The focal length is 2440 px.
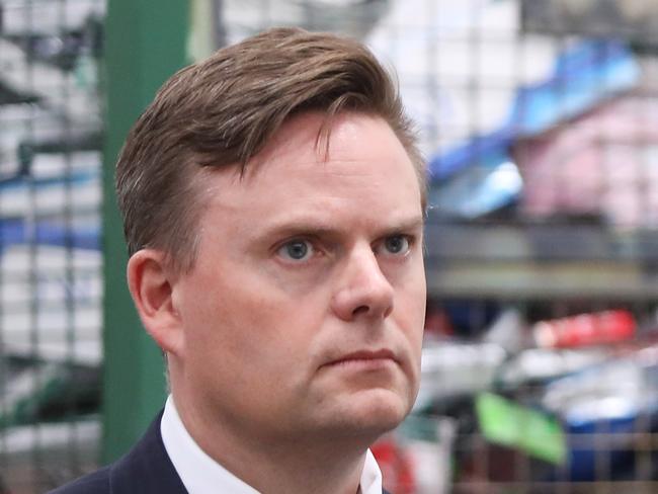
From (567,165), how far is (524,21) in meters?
0.43

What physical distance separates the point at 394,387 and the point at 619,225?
4.46 m

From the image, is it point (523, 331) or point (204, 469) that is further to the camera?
point (523, 331)

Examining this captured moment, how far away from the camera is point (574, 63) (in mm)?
6922

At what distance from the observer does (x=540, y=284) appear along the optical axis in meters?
6.88

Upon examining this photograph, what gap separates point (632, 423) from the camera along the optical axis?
274 inches

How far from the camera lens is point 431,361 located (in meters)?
6.84

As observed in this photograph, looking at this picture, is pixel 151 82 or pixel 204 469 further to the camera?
pixel 151 82

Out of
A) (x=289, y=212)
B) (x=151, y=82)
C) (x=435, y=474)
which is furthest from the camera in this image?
(x=435, y=474)

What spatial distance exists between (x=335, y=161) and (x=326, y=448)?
31 centimetres

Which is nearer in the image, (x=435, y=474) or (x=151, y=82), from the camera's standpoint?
(x=151, y=82)

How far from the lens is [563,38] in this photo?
6857 millimetres

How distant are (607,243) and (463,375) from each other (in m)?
0.55

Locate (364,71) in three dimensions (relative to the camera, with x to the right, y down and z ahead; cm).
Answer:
(4, -20, 274)

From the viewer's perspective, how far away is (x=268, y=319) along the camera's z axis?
2523 mm

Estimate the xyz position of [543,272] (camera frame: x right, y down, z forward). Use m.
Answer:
(0.60, 0.07, 6.89)

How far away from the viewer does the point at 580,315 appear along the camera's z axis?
695 cm

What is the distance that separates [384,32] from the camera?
261 inches

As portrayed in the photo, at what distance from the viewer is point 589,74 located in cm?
692

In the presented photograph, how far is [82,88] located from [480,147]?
2.08 m

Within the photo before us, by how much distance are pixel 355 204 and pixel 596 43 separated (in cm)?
443

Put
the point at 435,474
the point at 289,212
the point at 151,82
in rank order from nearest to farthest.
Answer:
the point at 289,212, the point at 151,82, the point at 435,474

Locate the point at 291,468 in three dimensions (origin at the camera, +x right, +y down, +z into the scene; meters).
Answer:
(-0.04, 0.24, 2.63)
